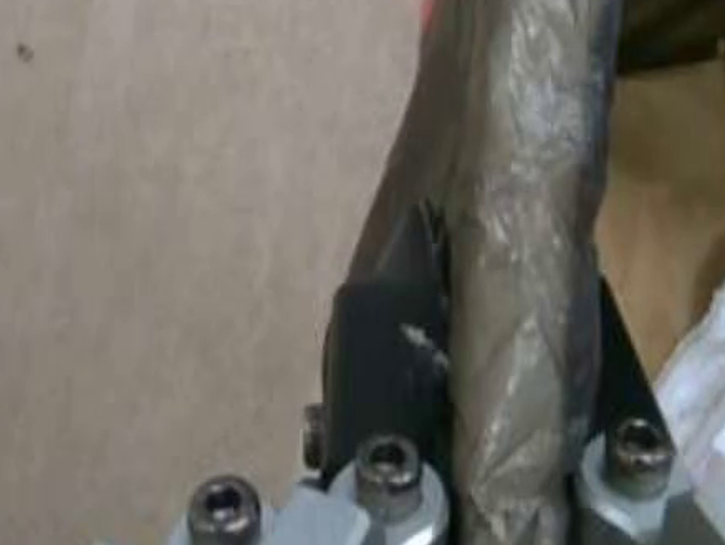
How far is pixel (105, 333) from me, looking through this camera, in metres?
Close to 0.581 metres.
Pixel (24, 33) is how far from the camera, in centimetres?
About 73.4 centimetres from the camera.
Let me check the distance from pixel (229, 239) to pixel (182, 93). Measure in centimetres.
They're about 13.2 centimetres apart.
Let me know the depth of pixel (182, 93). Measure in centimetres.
Somewhere near 68.7 centimetres.
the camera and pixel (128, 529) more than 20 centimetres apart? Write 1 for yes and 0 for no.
1
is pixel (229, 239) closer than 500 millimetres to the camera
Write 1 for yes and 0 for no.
0
